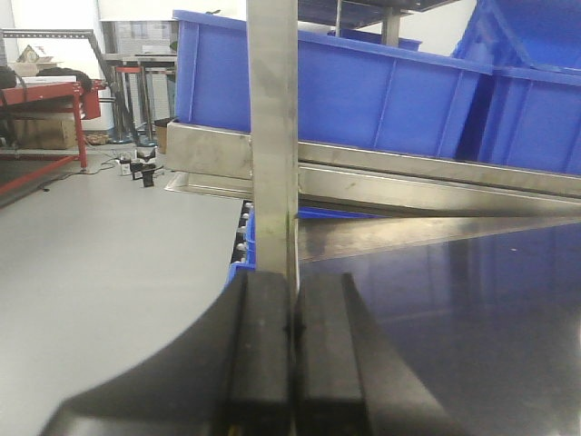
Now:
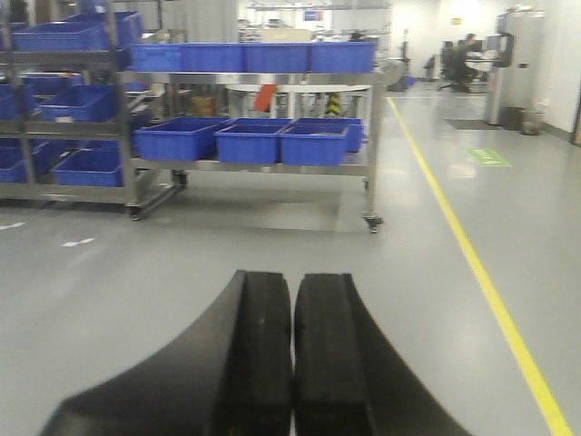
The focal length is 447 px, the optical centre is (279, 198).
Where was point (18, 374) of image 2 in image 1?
[18, 376]
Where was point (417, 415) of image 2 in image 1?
on the gripper
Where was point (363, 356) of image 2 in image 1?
on the gripper
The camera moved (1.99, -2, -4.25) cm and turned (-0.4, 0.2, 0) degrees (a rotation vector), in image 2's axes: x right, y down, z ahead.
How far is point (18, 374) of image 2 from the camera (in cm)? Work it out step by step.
Match in image 1: (18, 376)
Lens distortion: small
Without the rotation = (18, 376) rotated by (0.4, -0.2, 0) degrees = (17, 373)
Parallax in x = 17 − 18 = -1 px, too small to triangulate
Depth by eye ≈ 144.1 cm
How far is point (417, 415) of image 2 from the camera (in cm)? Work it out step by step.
Match in image 1: it moves with the camera, so can't triangulate
Depth by eye ≈ 6.7 cm
